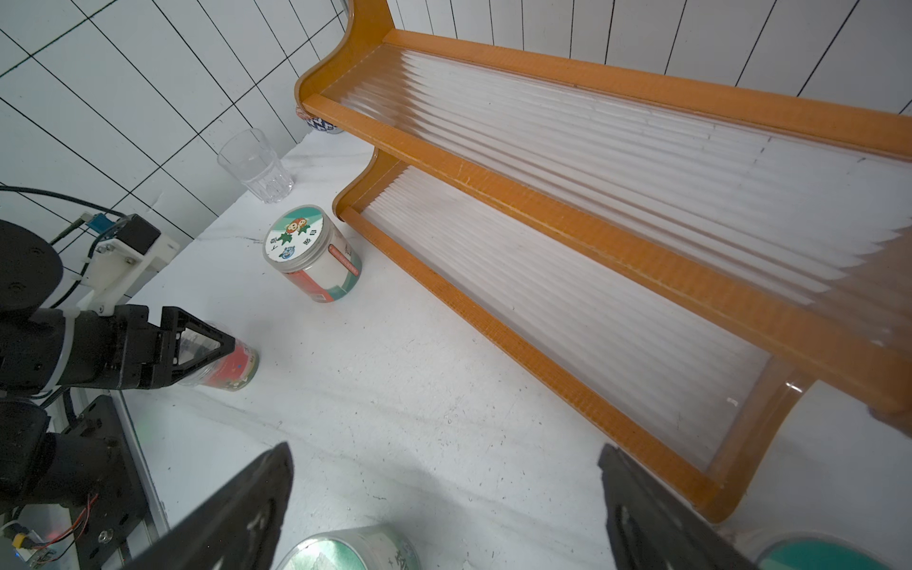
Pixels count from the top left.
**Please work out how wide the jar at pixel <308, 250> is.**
7.8 cm

